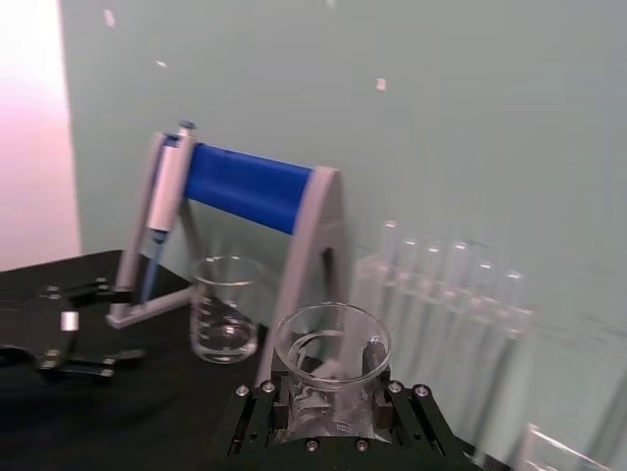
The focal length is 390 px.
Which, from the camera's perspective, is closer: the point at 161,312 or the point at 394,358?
the point at 394,358

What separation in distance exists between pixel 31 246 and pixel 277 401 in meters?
1.055

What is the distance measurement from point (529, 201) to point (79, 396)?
498mm

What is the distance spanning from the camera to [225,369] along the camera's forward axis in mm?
493

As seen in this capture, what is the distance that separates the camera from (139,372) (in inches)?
18.34

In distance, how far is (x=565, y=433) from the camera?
1.172 feet

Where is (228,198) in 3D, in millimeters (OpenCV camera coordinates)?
(-94, -42, 441)

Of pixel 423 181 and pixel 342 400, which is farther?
pixel 423 181

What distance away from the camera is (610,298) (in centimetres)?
31.8

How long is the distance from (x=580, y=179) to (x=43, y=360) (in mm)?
456

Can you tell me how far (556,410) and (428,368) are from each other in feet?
0.408

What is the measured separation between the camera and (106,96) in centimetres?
79.1

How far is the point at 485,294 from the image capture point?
1.104 feet

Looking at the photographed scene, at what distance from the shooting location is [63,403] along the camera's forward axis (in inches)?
15.94

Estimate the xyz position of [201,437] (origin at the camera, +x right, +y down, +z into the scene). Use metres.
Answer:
(-0.111, 0.204, 0.388)

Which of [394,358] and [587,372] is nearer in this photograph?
[587,372]

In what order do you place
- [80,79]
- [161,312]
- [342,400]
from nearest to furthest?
[342,400] → [161,312] → [80,79]

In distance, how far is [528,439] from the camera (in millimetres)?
362

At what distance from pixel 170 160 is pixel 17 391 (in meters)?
0.304

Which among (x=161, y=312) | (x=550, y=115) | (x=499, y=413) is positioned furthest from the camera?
(x=161, y=312)

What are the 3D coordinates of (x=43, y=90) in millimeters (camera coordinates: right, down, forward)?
(-606, -329, 866)

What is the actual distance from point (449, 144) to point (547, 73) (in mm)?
97

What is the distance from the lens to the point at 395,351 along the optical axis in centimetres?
45.9
